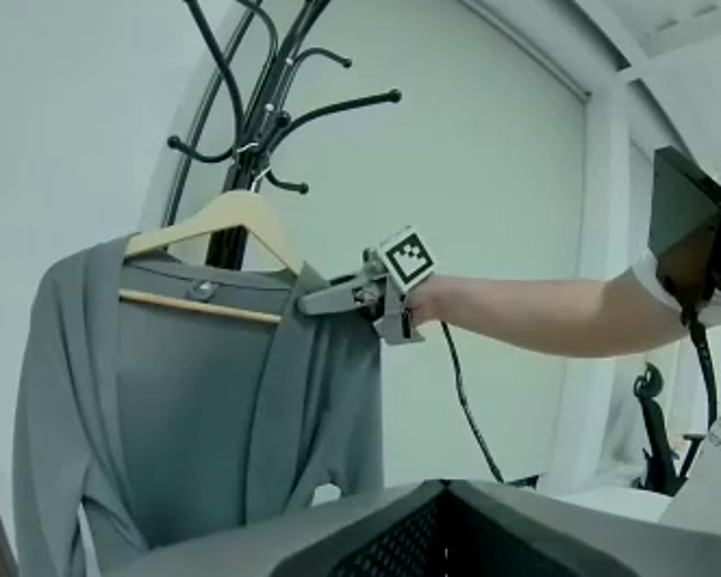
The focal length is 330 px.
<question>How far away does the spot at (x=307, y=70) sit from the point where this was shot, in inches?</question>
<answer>40.0 in.</answer>
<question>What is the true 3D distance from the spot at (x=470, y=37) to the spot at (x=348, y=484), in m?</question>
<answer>1.738 m.</answer>
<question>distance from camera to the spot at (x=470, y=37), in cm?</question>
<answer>127.4 cm.</answer>
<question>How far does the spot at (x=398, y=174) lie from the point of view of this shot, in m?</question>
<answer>1.097 m.</answer>
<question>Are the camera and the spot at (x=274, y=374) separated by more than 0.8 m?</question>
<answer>Nope.</answer>
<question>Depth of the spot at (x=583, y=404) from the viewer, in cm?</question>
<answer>119.8 cm.</answer>
